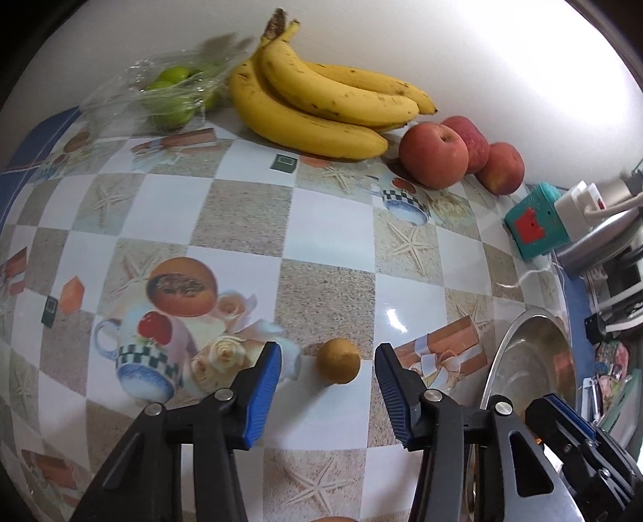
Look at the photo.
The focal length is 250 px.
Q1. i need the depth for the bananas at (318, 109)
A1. 6.8 in

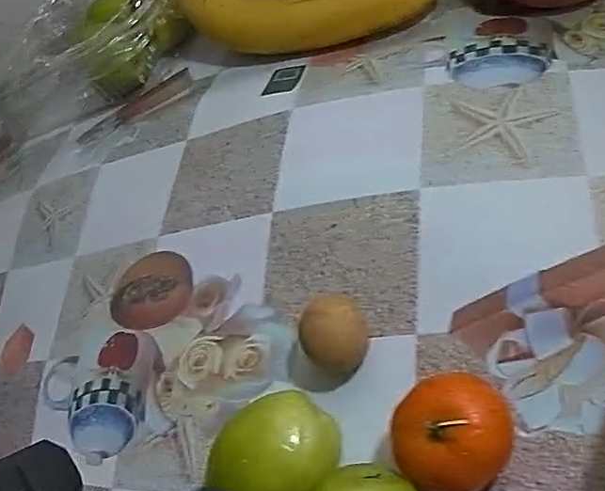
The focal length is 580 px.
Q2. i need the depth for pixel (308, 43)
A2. 12.1 in

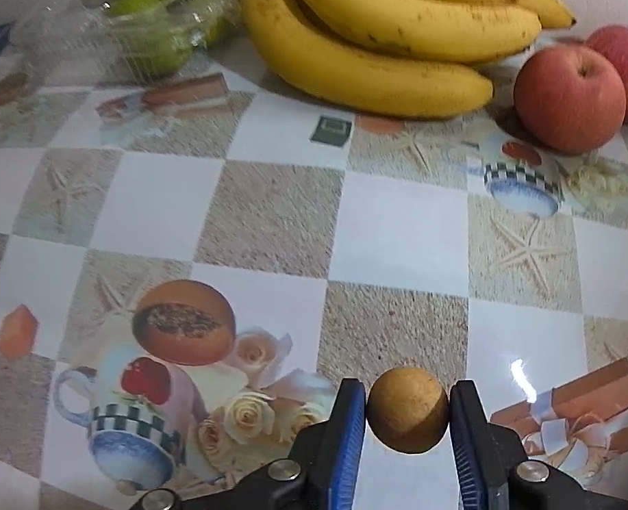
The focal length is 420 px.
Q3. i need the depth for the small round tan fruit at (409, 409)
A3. 4.3 in

